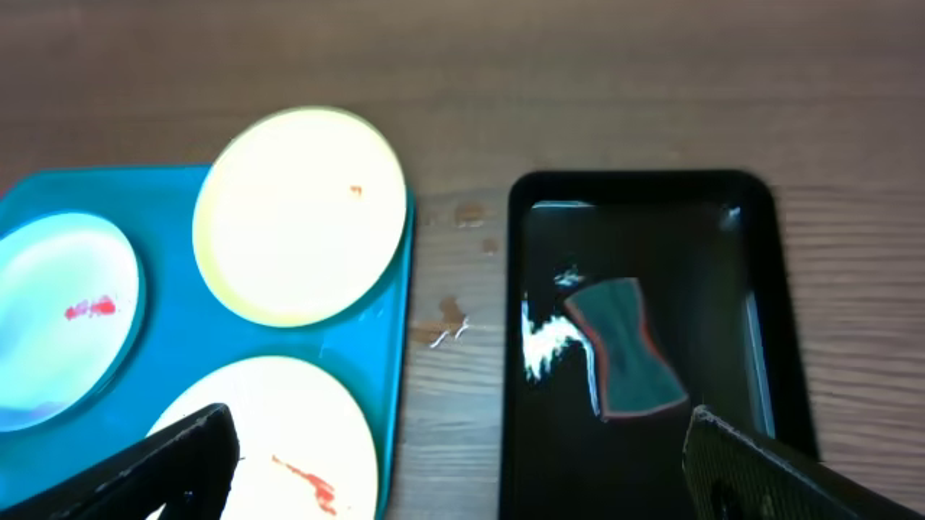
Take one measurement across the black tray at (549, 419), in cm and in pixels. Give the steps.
Real size ≈ 19.2 cm
Edges: (506, 345), (798, 345)
Apparent size = 798 − 506 = 292 px
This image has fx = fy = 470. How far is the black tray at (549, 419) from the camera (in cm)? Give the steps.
Distance from the camera = focal length × real size / apparent size = 470 × 19.2 / 292 = 30.9 cm
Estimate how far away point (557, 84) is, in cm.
42.5
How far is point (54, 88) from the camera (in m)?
0.52
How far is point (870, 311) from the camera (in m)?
0.33
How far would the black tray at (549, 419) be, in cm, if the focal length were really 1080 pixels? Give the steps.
Distance from the camera = focal length × real size / apparent size = 1080 × 19.2 / 292 = 71.0 cm
